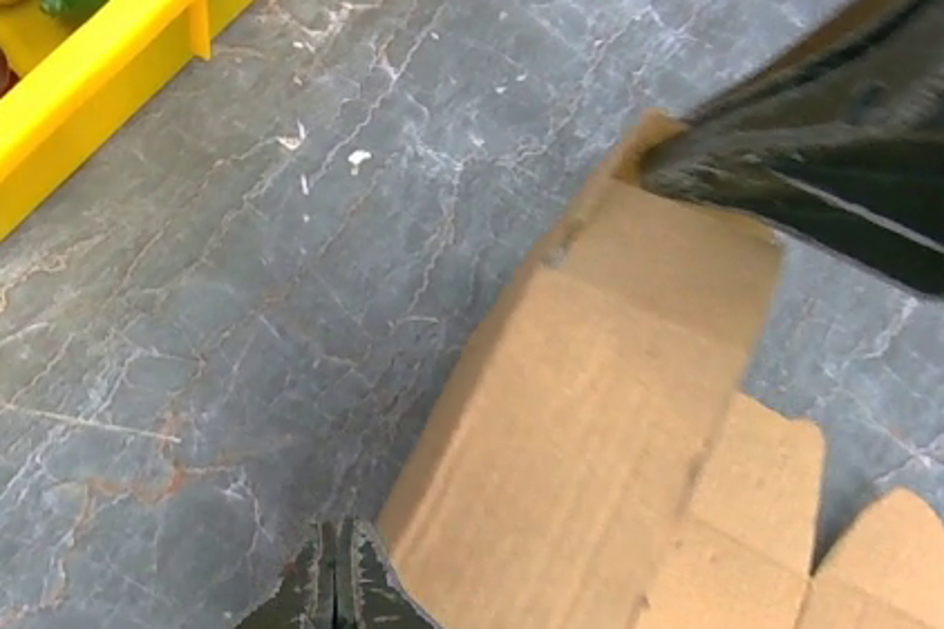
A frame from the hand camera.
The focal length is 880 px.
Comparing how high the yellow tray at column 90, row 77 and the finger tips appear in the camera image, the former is higher.
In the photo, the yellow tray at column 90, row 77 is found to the left of the gripper.
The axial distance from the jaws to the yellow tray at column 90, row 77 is 15 cm.
